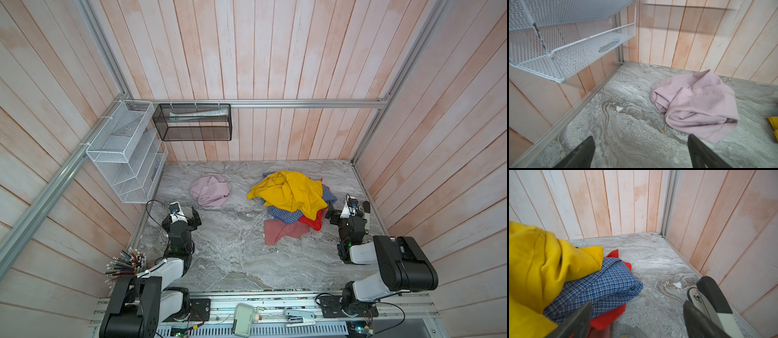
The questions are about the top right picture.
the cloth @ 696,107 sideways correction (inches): right 5
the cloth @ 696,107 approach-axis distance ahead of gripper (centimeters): 10
